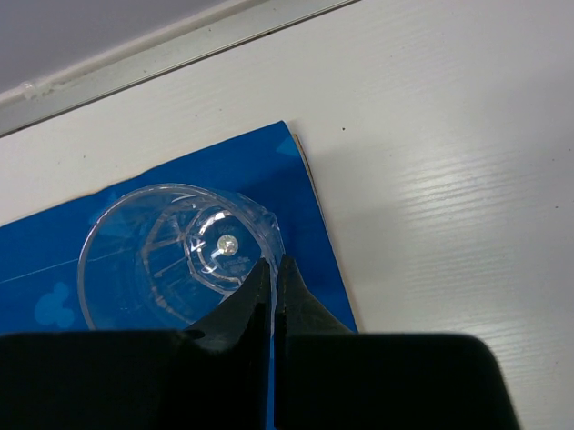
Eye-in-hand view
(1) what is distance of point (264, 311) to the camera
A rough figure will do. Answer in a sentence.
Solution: From the viewpoint of this photo, point (264, 311) is 0.09m away.
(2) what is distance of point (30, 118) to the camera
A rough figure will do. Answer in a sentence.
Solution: From the viewpoint of this photo, point (30, 118) is 0.30m away.
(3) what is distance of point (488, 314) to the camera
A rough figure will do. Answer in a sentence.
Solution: From the viewpoint of this photo, point (488, 314) is 0.21m away.
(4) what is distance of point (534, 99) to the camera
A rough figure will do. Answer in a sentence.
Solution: From the viewpoint of this photo, point (534, 99) is 0.20m away.
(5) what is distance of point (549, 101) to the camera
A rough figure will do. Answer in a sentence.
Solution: From the viewpoint of this photo, point (549, 101) is 0.20m away.
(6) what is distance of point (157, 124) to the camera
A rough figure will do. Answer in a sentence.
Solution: From the viewpoint of this photo, point (157, 124) is 0.26m away.
